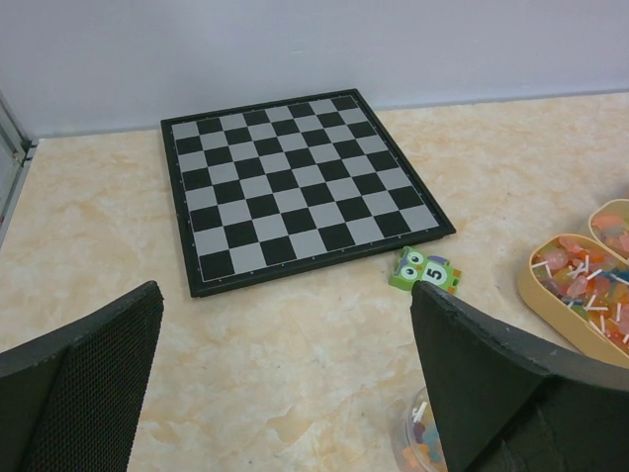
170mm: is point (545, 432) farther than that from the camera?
No.
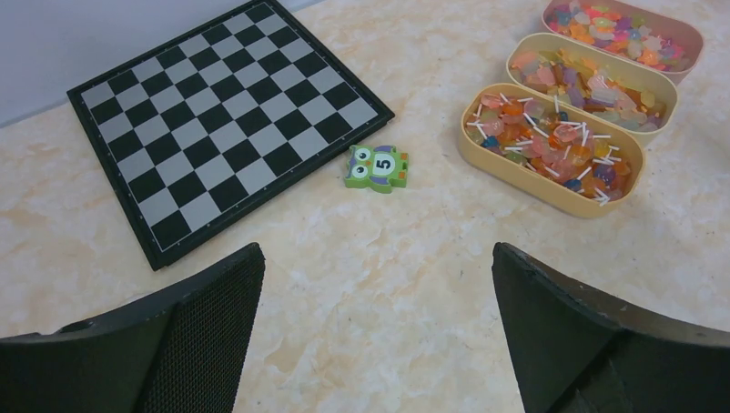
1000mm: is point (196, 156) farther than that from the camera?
No.
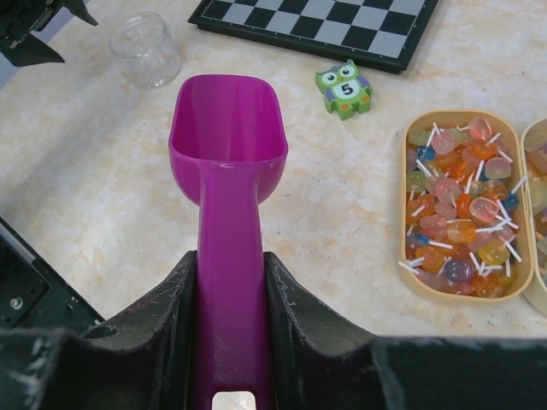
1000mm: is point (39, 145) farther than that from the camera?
No.
